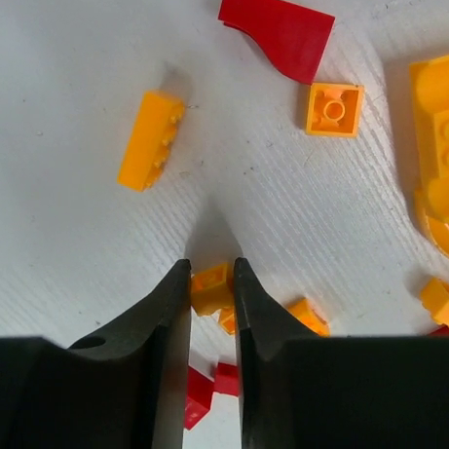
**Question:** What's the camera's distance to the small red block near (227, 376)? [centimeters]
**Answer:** 16.4

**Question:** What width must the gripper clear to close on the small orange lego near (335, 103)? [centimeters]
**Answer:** 1.6

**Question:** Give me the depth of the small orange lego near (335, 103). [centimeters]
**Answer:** 11.8

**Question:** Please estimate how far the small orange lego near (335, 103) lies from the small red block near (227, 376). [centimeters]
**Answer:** 11.7

